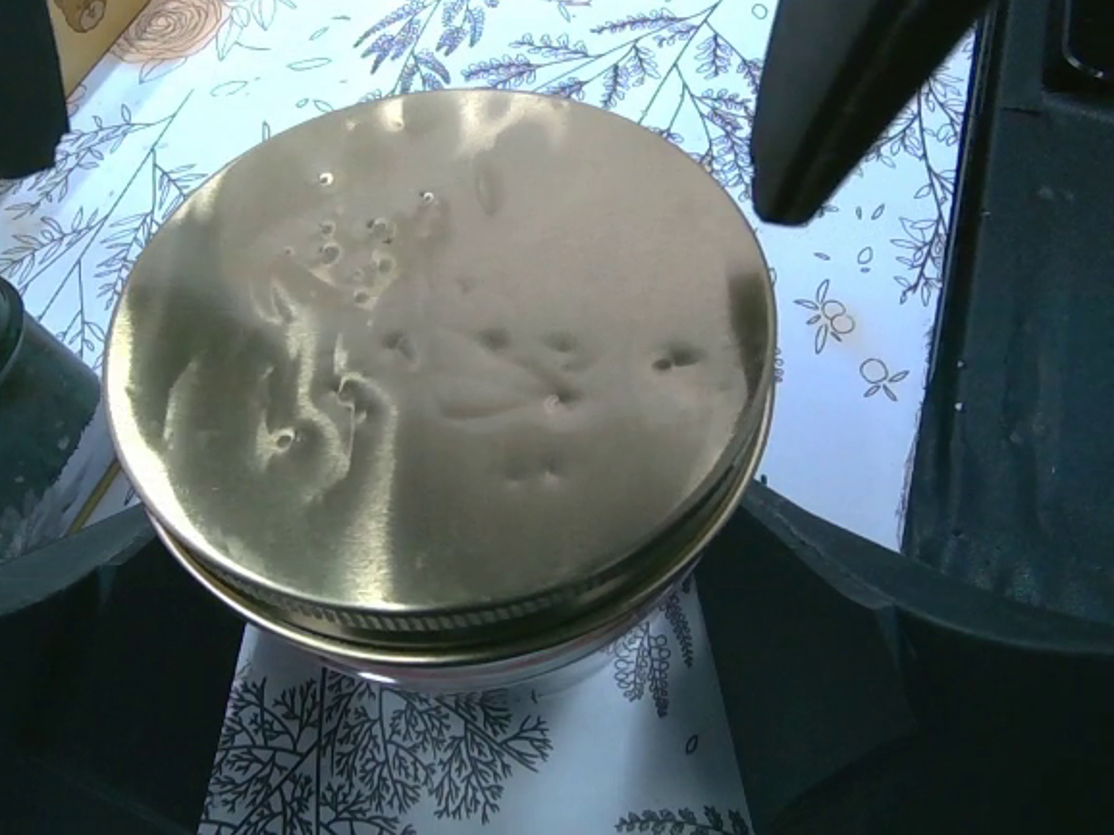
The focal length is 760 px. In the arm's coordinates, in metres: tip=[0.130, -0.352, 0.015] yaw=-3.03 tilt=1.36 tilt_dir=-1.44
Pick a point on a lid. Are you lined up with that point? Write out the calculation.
Lid: pixel (440, 363)
Where the gripper would land if it went straight down: (474, 470)
Offset right in the picture ≈ 0.002 m
Offset up in the picture ≈ -0.011 m, ignoring height (the point only appears above the landing spot because of the viewpoint)
Picture right, in the arm's axes = (cos(yaw), sin(yaw)) = (cos(-3.03), sin(-3.03)) = (-0.994, -0.111)
Picture up, in the arm's axes = (-sin(yaw), cos(yaw)) = (0.111, -0.994)
Move = offset right × picture right + offset up × picture up = 0.002 × (-0.994, -0.111) + (-0.011) × (0.111, -0.994) = (-0.003, 0.011) m
Goal = tip + move = (0.130, -0.352) + (-0.003, 0.011) = (0.127, -0.341) m
Distance to move = √((-0.003)² + 0.011²) = 0.011 m
Lined up (within 0.02 m)? 0.011 < 0.02, so yes
